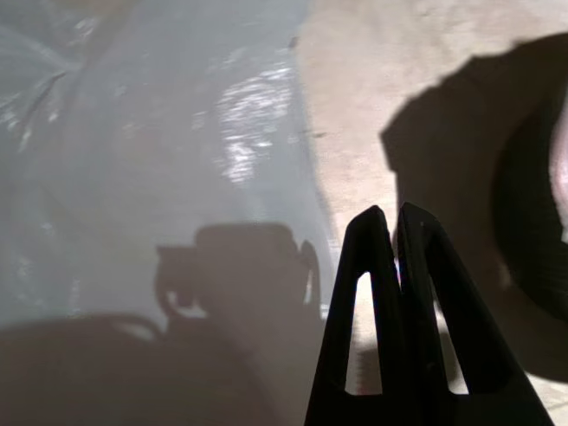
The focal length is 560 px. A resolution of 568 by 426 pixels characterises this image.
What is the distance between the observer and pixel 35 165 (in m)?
0.444

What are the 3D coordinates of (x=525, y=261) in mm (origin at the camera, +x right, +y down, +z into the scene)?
(184, 37, 411)

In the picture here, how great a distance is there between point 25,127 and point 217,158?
0.186 m

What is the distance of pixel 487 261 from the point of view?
43.0 centimetres

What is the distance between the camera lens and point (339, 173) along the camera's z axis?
0.442 metres

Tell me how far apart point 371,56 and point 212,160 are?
0.586ft

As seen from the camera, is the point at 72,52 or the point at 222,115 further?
the point at 72,52

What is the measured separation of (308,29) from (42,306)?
28.8cm

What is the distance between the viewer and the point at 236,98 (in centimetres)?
34.4

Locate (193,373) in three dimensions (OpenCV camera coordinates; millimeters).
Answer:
(-60, 109, 387)

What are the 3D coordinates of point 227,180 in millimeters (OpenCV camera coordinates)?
(-33, -19, 347)

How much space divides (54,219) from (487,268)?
31.7cm

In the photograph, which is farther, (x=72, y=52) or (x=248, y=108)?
(x=72, y=52)

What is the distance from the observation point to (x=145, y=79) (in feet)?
1.174

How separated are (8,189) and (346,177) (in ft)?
0.833

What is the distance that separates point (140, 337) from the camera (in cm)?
39.4

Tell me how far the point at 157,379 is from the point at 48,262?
0.360 ft

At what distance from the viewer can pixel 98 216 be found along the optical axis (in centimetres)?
38.1

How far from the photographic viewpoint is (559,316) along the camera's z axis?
42.1 cm

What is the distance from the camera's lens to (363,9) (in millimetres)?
457
